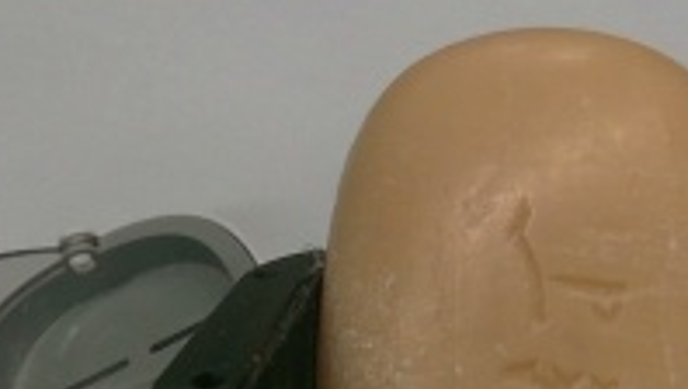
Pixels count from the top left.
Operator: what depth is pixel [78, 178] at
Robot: 278 mm
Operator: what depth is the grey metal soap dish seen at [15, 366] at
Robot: 201 mm
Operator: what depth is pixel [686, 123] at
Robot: 81 mm
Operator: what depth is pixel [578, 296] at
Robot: 71 mm
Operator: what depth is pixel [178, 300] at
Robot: 197 mm
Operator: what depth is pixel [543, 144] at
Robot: 79 mm
